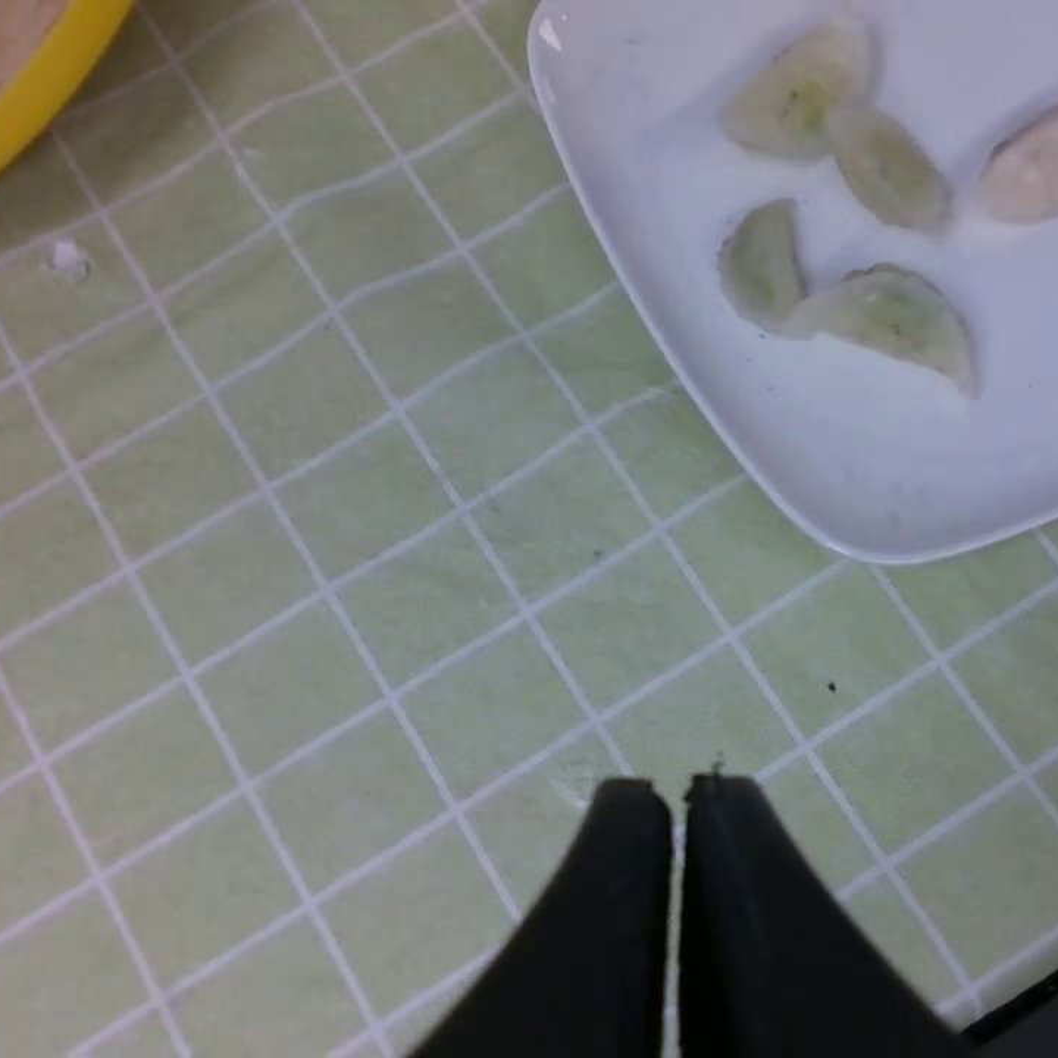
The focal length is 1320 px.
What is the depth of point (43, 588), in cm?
41.0
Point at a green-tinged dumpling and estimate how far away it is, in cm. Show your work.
Pixel: (885, 310)
Edges: (885, 354), (914, 274)
Span in pixels = √((914 - 885)² + (354 - 274)²) = 85 px
Real span ≈ 2.5 cm
Distance from the camera = focal length · real span / span in pixels = 1320 · 2.5 / 85 = 38.8 cm
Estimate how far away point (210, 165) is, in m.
0.450
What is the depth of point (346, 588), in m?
0.405
